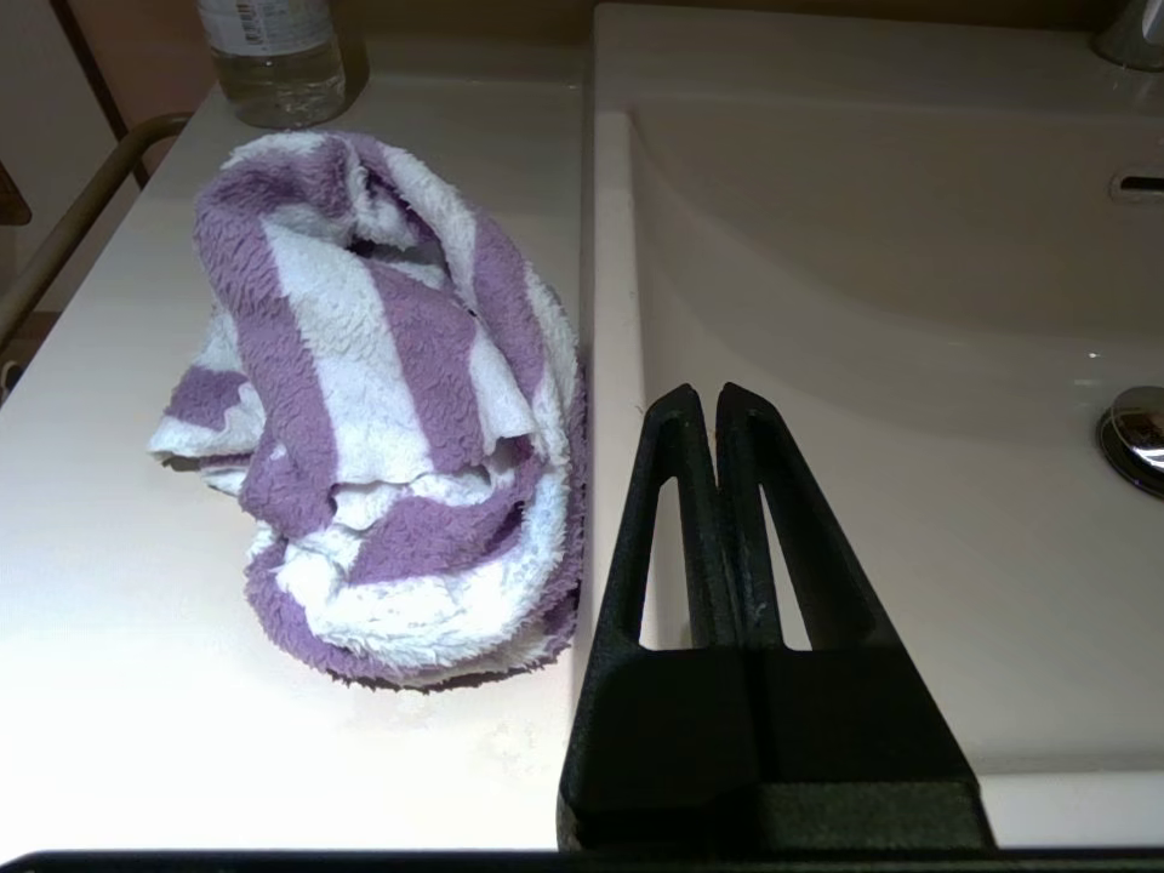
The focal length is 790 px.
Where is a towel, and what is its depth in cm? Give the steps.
Pixel: (376, 410)
Edges: (356, 679), (384, 144)
Apparent size = √((384 − 356)² + (679 − 144)²) = 536 px
True size ≈ 16.7 cm
Depth = focal length × true size / apparent size = 790 × 16.7 / 536 = 24.6 cm
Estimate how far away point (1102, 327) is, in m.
0.420
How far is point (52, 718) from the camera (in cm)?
21.6
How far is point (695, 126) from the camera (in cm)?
34.6
